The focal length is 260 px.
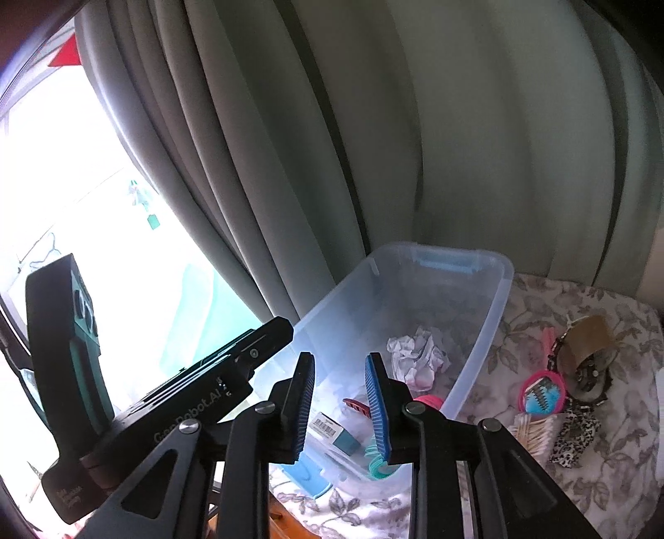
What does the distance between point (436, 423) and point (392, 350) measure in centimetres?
34.3

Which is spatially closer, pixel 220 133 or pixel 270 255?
pixel 220 133

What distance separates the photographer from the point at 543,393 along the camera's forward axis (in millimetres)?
232

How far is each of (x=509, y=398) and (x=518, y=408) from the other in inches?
0.81

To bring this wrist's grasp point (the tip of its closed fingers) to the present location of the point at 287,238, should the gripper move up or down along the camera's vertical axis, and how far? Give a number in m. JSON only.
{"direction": "up", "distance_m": 0.102}

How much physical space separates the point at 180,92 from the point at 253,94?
0.112 meters

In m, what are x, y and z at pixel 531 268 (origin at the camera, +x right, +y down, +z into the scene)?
(0.388, -0.034, 0.400)

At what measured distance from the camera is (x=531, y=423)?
0.223 metres

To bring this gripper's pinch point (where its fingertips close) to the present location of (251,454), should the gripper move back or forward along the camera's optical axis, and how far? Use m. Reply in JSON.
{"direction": "back", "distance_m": 0.076}

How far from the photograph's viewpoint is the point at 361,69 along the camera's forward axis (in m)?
0.308

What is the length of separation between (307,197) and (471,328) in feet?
1.106

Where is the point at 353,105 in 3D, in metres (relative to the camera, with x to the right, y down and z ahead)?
(0.030, -0.307, 0.357)

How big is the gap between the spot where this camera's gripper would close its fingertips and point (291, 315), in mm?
280

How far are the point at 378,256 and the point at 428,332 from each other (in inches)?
6.05

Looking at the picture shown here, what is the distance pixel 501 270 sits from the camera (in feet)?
0.840

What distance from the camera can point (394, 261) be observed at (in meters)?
0.379

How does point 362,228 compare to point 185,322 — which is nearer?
point 362,228

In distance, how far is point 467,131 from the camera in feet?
1.000

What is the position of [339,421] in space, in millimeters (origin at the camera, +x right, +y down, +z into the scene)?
(6, 198, 339)

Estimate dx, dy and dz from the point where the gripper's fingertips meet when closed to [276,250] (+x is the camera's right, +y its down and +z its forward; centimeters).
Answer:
(-8.2, -8.4, 21.4)

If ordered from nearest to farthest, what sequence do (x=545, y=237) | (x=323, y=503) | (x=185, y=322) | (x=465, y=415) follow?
(x=323, y=503), (x=465, y=415), (x=545, y=237), (x=185, y=322)

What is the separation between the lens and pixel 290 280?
37.2cm

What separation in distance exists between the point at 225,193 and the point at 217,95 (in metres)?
0.137

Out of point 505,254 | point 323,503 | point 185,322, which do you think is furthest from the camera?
point 185,322

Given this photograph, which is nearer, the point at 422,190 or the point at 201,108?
the point at 201,108

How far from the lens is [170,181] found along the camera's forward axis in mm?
324

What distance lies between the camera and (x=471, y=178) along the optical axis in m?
0.361
